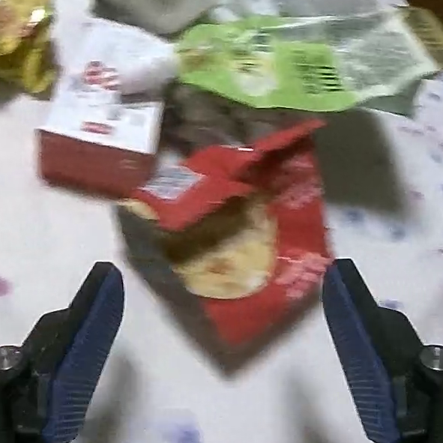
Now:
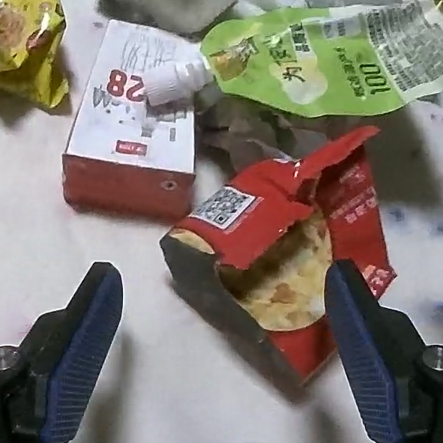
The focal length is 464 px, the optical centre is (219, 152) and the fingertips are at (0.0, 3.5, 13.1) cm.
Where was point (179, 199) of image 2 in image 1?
[138, 177]
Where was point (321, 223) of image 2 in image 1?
[265, 207]
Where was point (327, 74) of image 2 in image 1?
[282, 71]
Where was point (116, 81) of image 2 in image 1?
[93, 71]
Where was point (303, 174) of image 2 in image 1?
[244, 156]
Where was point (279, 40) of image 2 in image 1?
[244, 41]
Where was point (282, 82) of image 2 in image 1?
[238, 75]
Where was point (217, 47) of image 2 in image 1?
[186, 45]
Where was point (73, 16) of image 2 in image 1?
[67, 14]
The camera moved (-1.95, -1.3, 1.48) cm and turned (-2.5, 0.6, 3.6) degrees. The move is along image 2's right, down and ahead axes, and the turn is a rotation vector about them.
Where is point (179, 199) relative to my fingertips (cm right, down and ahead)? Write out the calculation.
Same point in image 1: (138, 177)
Lens distortion: small
Corrected for the turn = (138, 177) rotated by (2.5, -0.6, -3.6) degrees = (134, 162)
Disparity in x = 134 - 179 = -45 px
Pixels from centre = 134 - 219 = -85 px
Depth = (focal length * move right - pixels from centre * move ahead) / disparity = (464 * (-1.95) - (-85) * 1.48) / (-45) = (-904.8 - (-125.8)) / (-45) = -779 / (-45) = 17.3 cm
Right of the camera = (x - centre x) * depth / focal length = (179 - 219) * 17.3 / 464 = -1.5 cm
Down from the camera = (y - centre y) * depth / focal length = (199 - 152) * 17.3 / 464 = 1.8 cm
From the fingertips = (right, down, depth) - fingertips = (-1.5, 1.8, 17.3) - (0.0, 3.5, 13.1) = (-1.5, -1.7, 4.2) cm
Between the fingers? no
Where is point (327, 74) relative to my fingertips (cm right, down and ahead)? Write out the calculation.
Same point in image 1: (282, 71)
Lens distortion: small
Corrected for the turn = (282, 71) rotated by (2.5, -0.6, -3.6) degrees = (272, 46)
Disparity in x = 272 - 327 = -55 px
Pixels from centre = 272 - 219 = 53 px
Depth = (focal length * move right - pixels from centre * move ahead) / disparity = (464 * (-1.95) - 53 * 1.48) / (-55) = (-904.8 - 78.44) / (-55) = -983.24 / (-55) = 17.9 cm
Right of the camera ≈ 4.3 cm
Down from the camera ≈ -3.1 cm
From the fingertips = (right, down, depth) - fingertips = (4.3, -3.1, 17.9) - (0.0, 3.5, 13.1) = (4.3, -6.6, 4.8) cm
Between the fingers? no
